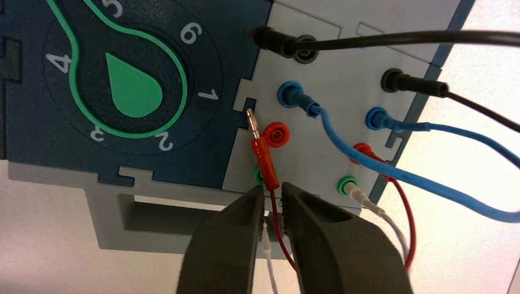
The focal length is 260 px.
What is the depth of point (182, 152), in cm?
13.3
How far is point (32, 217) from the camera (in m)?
0.213
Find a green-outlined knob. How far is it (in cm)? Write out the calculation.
Position in the image: (132, 85)
Opposite edges: (68, 76), (172, 49)
Size in pixels = √((172 - 68)² + (76 - 49)²) = 107 px
True size ≈ 3.7 cm
Depth = focal length × true size / size in pixels = 260 × 3.7 / 107 = 9.0 cm
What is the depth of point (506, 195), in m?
0.345
